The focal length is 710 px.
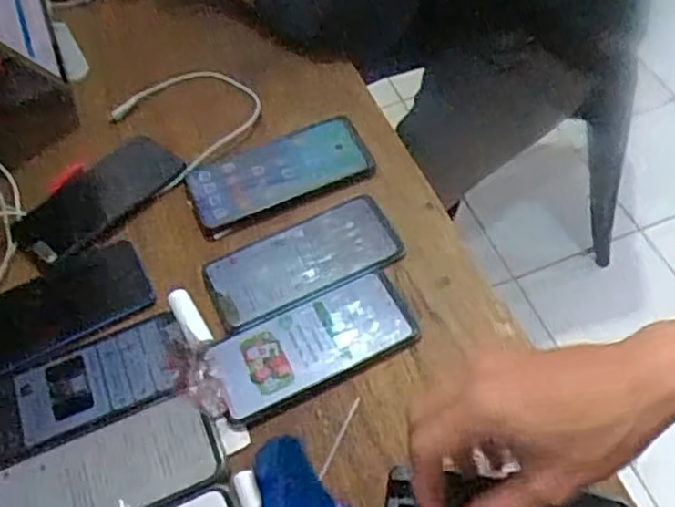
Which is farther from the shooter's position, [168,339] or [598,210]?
[598,210]

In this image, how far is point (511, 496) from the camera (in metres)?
0.370

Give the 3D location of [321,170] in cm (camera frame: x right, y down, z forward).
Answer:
(-1.5, -7.8, 66.4)

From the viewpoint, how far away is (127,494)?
0.504 meters

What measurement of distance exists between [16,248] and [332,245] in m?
0.292

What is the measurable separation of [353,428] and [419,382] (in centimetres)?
6.1

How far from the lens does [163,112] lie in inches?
29.34

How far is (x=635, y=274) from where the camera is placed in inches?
55.24

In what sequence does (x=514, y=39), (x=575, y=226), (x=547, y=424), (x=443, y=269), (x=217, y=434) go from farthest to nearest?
1. (x=575, y=226)
2. (x=514, y=39)
3. (x=443, y=269)
4. (x=217, y=434)
5. (x=547, y=424)

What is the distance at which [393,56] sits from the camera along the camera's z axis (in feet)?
3.513

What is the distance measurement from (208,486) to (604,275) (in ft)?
3.643

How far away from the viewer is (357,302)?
1.899 ft

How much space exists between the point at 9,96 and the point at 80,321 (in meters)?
0.360

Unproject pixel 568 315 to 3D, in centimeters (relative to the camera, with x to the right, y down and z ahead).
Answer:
(44.0, 11.9, 134.9)

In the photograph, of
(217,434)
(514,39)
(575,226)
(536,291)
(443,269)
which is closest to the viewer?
(217,434)

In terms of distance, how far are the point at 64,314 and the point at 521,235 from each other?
1.117 meters

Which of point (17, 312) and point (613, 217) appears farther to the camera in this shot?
point (613, 217)

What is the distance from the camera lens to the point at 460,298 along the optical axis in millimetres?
588

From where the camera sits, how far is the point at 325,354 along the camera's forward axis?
560 mm

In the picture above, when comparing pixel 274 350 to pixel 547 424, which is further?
pixel 274 350

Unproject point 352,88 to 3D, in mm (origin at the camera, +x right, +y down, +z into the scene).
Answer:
(15, -169, 729)

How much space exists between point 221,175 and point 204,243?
0.249 ft

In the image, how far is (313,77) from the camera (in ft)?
2.459
